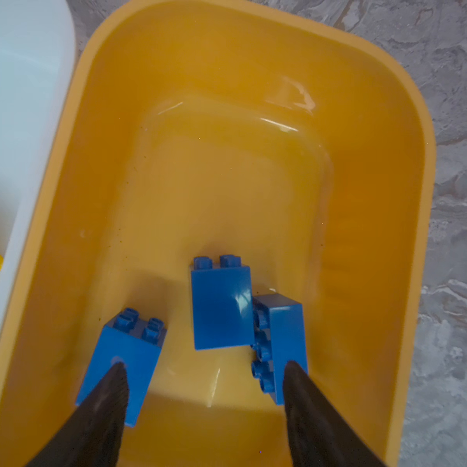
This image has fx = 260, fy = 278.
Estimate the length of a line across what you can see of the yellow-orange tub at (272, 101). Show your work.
Actual span: about 16.3 cm
Edges: (33, 224), (421, 272)
Span in the image = sqrt((421 - 33)^2 + (272 - 224)^2) = 391 px
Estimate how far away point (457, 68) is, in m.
0.201
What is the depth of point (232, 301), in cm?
13.7
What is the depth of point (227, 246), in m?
0.172
